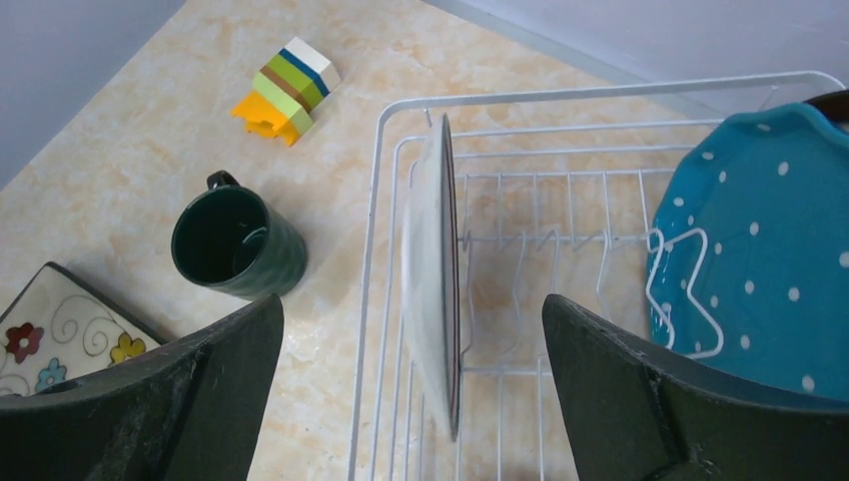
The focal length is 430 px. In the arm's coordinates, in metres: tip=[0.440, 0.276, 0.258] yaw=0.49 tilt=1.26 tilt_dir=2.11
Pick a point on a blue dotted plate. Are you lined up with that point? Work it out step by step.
Blue dotted plate: pixel (756, 195)
Where the gripper would land if it went straight down: (429, 326)
Error right in the image ≈ 0.188 m
Error up in the image ≈ 0.087 m
Image right, in the arm's axes = (cos(yaw), sin(yaw)) = (cos(0.49), sin(0.49)) = (0.882, 0.471)
Image up, in the arm's axes = (-sin(yaw), cos(yaw)) = (-0.471, 0.882)
Move = error right × image right + error up × image up = 0.188 × (0.882, 0.471) + 0.087 × (-0.471, 0.882) = (0.125, 0.165) m
New position = tip + move = (0.440, 0.276) + (0.125, 0.165) = (0.565, 0.441) m
Length of the move = √(0.125² + 0.165²) = 0.207 m
Lined up (within 0.02 m)? 0.207 ≥ 0.02, so no
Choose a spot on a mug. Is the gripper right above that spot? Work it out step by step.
Mug: pixel (237, 246)
Where the gripper would land if it went straight down: (429, 326)
Error right in the image ≈ -0.217 m
Error up in the image ≈ 0.120 m
Image right, in the arm's axes = (cos(yaw), sin(yaw)) = (cos(0.49), sin(0.49)) = (0.882, 0.471)
Image up, in the arm's axes = (-sin(yaw), cos(yaw)) = (-0.471, 0.882)
Move = error right × image right + error up × image up = -0.217 × (0.882, 0.471) + 0.120 × (-0.471, 0.882) = (-0.248, 0.004) m
New position = tip + move = (0.440, 0.276) + (-0.248, 0.004) = (0.192, 0.280) m
Length of the move = √((-0.248)² + 0.004²) = 0.248 m
Lined up (within 0.02 m)? 0.248 ≥ 0.02, so no
